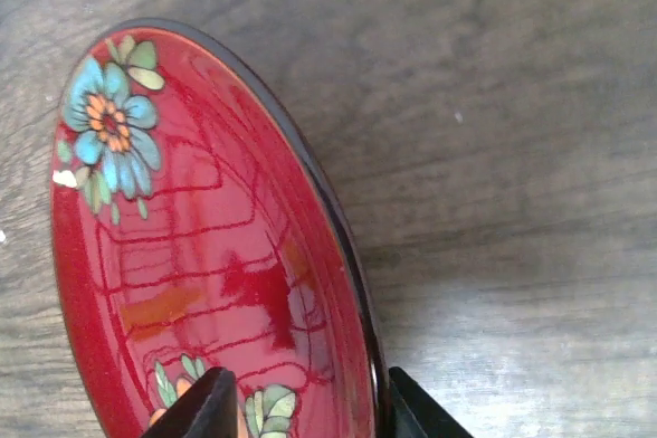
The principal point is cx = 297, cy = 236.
<question>Provide the 3D position vector of the teal flower in the camera's frame, axes x right, y down, z forward, in centimeters.</question>
<answer>(-6.3, -4.0, 14.7)</answer>
